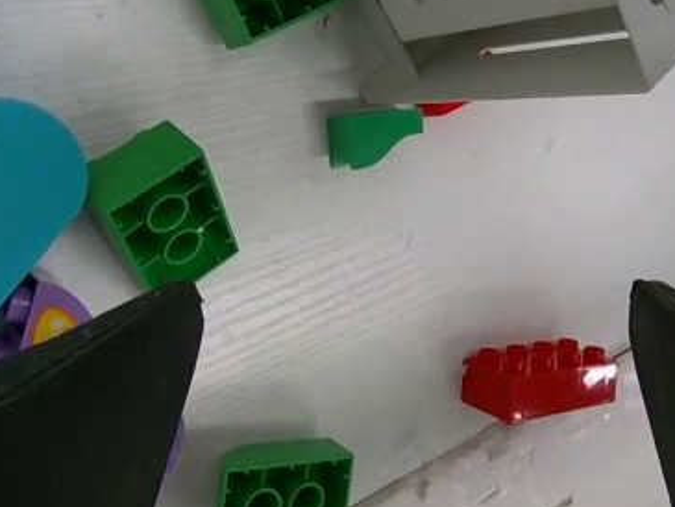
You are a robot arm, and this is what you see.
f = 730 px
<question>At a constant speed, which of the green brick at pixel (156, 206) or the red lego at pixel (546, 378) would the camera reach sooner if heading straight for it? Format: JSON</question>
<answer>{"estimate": "the green brick"}</answer>
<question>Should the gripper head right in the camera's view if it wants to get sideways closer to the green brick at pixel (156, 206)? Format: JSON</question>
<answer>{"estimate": "no"}</answer>
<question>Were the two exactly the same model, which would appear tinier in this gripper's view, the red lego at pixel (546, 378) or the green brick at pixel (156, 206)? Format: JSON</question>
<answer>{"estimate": "the red lego"}</answer>
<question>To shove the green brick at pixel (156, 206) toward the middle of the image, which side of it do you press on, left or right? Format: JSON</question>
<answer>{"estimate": "left"}</answer>
